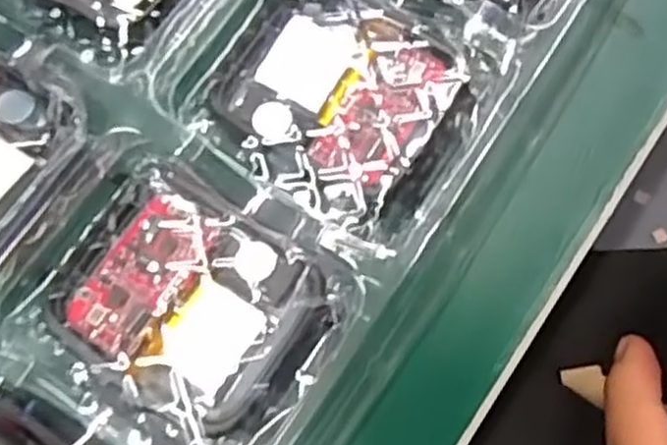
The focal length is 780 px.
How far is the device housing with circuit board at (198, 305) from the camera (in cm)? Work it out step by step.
Endpoints: (90, 223), (313, 377)
Physical span ~ 4.8 cm
Span in pixels = sqrt((313 - 90)**2 + (377 - 223)**2) = 271 px
Depth = focal length * physical span / span in pixels = 780 * 4.8 / 271 = 13.8 cm
